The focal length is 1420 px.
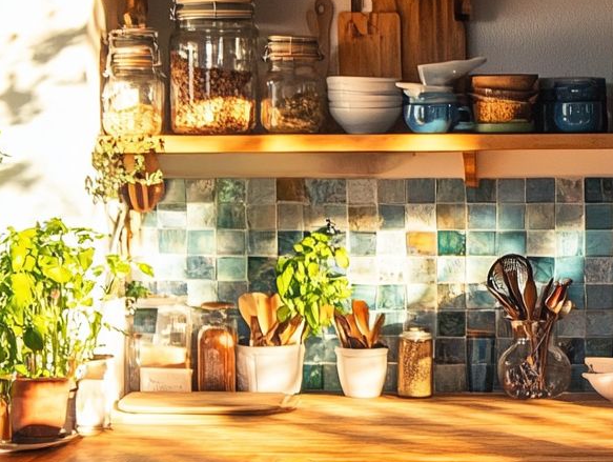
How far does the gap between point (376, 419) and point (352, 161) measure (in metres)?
0.65

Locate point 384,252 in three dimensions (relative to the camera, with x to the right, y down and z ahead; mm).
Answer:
(184, 50, 3355)

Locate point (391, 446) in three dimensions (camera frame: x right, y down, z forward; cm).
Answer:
(17, 42, 276)

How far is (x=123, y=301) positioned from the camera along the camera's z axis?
3.27 metres

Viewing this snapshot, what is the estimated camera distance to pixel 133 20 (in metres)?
3.26

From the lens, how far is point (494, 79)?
305cm

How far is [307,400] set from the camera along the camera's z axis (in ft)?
10.7

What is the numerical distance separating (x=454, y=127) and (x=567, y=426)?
688 mm

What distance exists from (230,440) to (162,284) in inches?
24.4

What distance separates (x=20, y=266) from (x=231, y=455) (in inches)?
21.6

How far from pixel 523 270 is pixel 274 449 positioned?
0.82 metres

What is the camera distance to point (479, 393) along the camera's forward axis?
10.8 ft

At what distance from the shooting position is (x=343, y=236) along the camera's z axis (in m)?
3.37

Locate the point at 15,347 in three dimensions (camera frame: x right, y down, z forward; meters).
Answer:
(-0.48, 0.19, 2.36)

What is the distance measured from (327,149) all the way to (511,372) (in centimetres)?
66

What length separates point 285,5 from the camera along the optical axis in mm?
3356

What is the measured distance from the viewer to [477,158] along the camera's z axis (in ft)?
10.8

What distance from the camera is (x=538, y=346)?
319 cm
